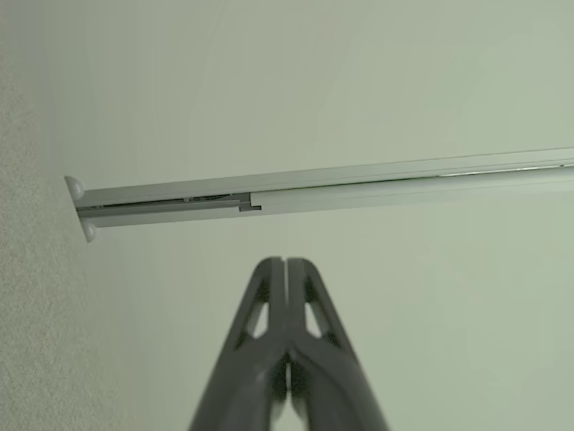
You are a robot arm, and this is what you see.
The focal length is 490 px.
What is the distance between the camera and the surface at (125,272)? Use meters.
0.823 meters.
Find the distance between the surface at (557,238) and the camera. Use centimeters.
83.5 centimeters.
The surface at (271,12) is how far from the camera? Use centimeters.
64.6 centimeters.
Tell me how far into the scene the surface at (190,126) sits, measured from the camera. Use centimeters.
71.3 centimeters.
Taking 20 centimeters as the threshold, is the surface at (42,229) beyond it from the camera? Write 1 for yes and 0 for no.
1
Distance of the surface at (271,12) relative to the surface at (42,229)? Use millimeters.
436 millimeters.
